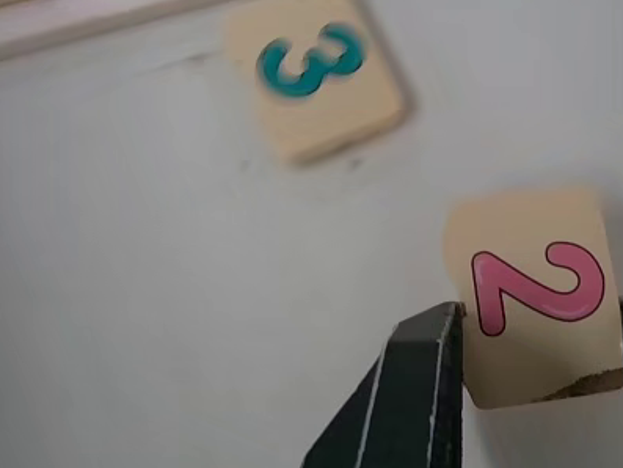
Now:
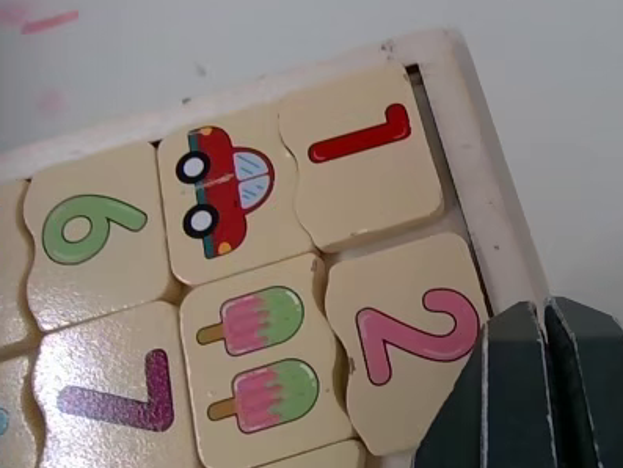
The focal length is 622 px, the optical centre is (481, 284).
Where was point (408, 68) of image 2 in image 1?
out of view
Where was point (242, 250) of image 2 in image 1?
out of view
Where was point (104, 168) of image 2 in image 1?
out of view
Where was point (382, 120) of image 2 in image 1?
out of view
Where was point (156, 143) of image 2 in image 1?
out of view
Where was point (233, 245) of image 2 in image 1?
out of view
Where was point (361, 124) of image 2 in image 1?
out of view
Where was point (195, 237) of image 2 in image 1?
out of view
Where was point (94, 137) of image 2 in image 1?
out of view
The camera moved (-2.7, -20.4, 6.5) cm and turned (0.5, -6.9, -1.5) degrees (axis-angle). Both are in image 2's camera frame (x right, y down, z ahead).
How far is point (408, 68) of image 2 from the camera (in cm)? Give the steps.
Match in image 1: out of view, so can't triangulate
Depth by eye ≈ 13.2 cm
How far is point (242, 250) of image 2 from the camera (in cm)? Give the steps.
Match in image 1: out of view, so can't triangulate
Depth by eye ≈ 11.9 cm
